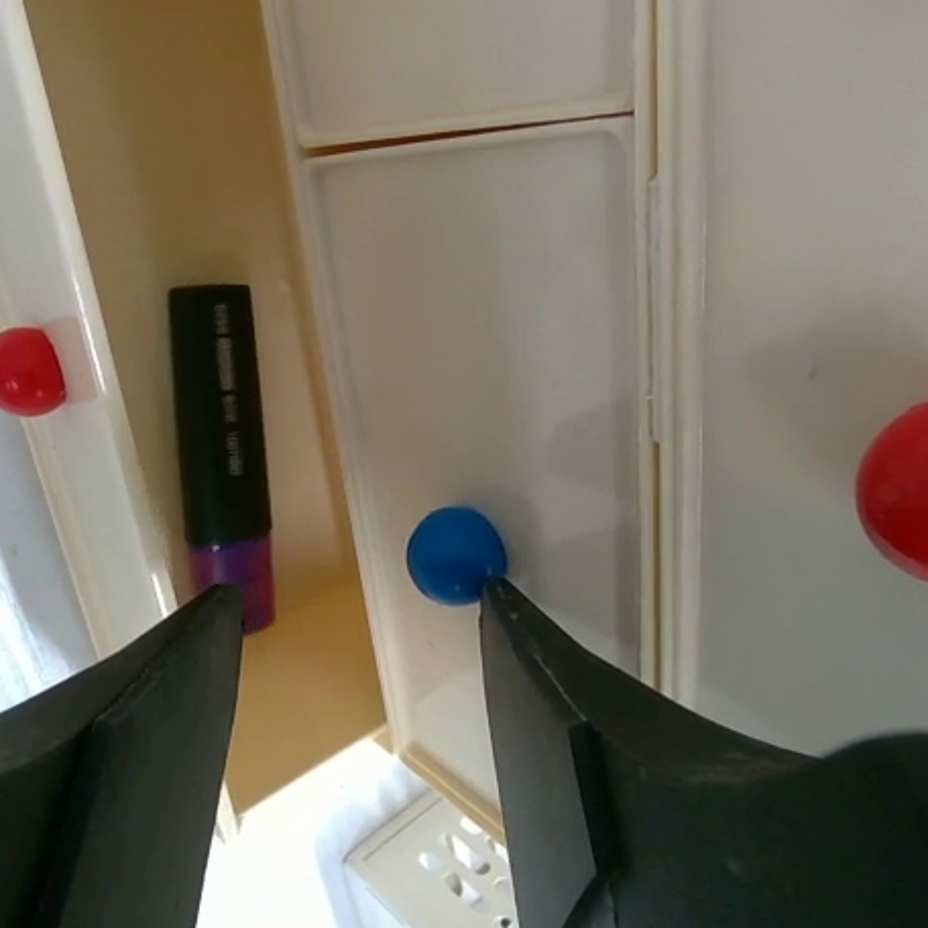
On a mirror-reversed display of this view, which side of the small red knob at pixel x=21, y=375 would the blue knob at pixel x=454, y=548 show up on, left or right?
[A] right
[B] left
B
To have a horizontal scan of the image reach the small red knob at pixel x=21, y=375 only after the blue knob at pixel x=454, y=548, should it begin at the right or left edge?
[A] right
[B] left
A
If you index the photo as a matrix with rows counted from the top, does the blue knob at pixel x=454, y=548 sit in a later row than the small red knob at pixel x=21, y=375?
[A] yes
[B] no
A
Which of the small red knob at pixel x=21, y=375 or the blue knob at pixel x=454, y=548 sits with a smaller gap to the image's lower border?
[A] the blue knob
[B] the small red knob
A
